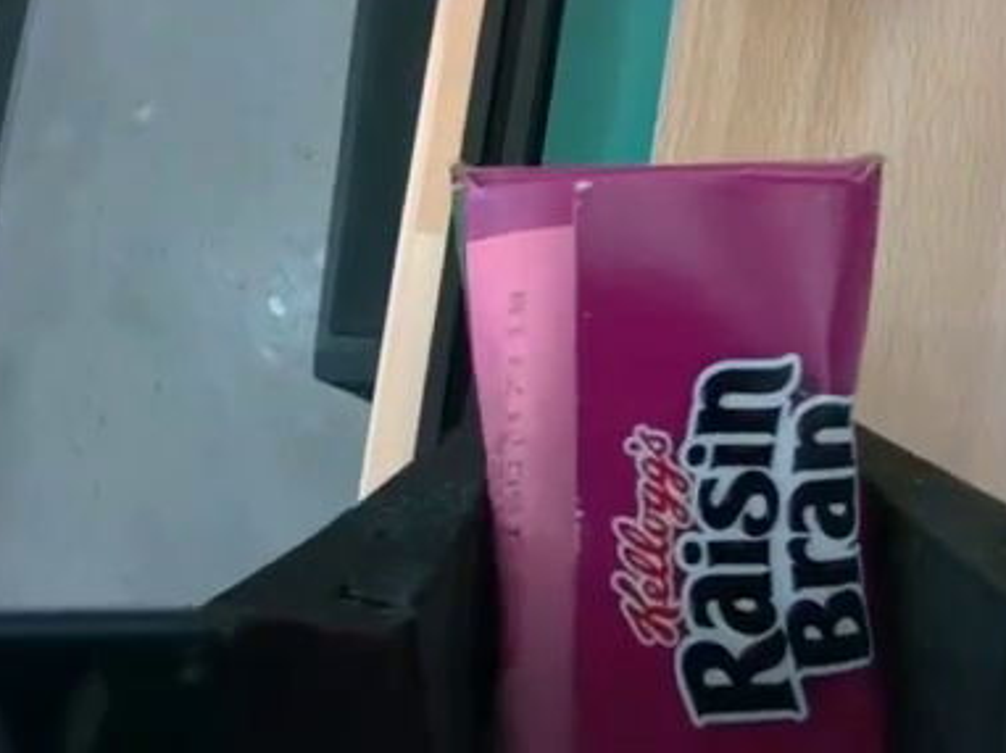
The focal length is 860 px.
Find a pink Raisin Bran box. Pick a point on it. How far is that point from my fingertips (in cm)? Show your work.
Where the fingertips would meet: at (658, 436), depth: about 11.0 cm
Pink Raisin Bran box: at (667, 280), depth: about 7.3 cm
Ahead = object depth - fingertip depth = 7.3 - 11.0 = -3.7 cm
Right of the fingertips: about -0.3 cm
Down from the fingertips: about -2.0 cm
Straight-line distance = sqrt(ahead^2 + right^2 + down^2) = sqrt((-3.7)^2 + (-0.3)^2 + (-2.0)^2) = 4.2 cm
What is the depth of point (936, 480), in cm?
8.0
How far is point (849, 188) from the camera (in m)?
0.073
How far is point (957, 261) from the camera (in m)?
0.189
